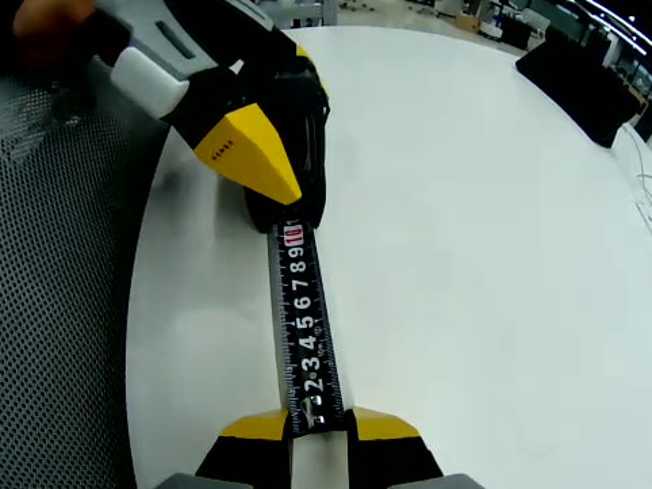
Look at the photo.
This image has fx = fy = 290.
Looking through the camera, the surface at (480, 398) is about 4.8 inches away.
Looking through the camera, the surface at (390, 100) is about 10.1 inches away.
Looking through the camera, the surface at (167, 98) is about 3.5 inches away.
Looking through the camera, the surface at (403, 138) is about 8.8 inches away.
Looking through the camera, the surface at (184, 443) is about 4.2 inches away.
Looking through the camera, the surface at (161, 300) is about 5.8 inches away.
